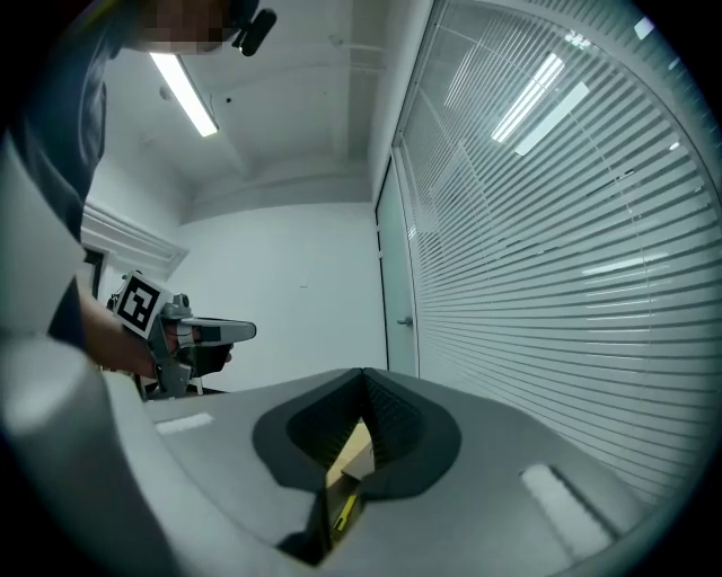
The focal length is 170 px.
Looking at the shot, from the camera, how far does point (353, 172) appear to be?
227.6 centimetres

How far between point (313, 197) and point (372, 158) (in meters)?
0.956

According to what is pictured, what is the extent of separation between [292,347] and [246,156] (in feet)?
9.124

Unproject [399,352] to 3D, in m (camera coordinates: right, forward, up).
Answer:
(0.317, 1.348, -0.563)

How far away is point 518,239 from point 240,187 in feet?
10.869

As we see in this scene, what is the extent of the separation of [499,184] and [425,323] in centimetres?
70.3

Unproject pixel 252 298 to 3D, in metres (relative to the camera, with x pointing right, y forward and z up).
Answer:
(-1.344, 1.878, -0.163)

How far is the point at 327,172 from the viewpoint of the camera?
7.410ft

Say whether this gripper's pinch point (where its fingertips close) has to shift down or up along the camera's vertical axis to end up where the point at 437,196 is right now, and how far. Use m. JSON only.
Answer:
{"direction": "up", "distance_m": 0.458}

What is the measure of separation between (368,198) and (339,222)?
0.566 meters

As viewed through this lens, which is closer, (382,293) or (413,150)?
(413,150)

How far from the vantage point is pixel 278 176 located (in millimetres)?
2222

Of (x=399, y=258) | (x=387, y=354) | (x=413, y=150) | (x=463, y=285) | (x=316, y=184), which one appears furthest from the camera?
(x=316, y=184)

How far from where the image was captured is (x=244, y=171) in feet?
6.600

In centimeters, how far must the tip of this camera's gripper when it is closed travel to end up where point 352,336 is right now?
182.8

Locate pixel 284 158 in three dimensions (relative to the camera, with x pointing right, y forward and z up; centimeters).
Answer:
(-123.3, 222.5, 202.9)

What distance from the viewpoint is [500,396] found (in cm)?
36.2

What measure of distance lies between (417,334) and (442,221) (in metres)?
0.615

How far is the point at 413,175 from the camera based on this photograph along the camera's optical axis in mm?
903

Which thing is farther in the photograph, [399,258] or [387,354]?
[387,354]

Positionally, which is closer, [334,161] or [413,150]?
[413,150]

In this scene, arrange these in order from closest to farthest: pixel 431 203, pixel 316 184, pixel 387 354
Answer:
1. pixel 431 203
2. pixel 387 354
3. pixel 316 184

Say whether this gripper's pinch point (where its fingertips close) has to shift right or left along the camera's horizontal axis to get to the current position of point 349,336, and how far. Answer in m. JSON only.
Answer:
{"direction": "left", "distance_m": 0.135}

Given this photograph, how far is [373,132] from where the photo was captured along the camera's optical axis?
1649 millimetres

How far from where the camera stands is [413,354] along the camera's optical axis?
1.047m

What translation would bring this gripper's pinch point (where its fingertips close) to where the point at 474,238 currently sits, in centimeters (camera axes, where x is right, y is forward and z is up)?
(38.3, 39.4, 20.9)

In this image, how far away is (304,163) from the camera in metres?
2.264
